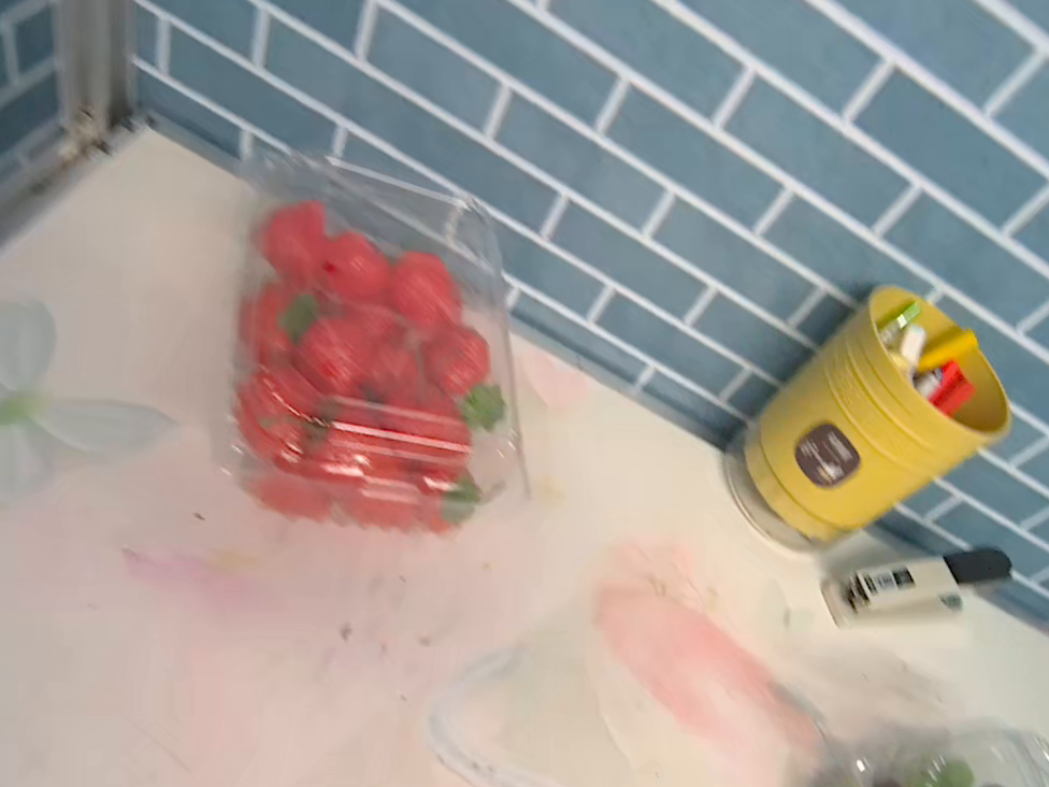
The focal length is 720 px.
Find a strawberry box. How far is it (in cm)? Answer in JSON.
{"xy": [364, 429], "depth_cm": 35.5}
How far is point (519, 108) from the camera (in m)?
0.438
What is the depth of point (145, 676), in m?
0.316
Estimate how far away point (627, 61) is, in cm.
40.6
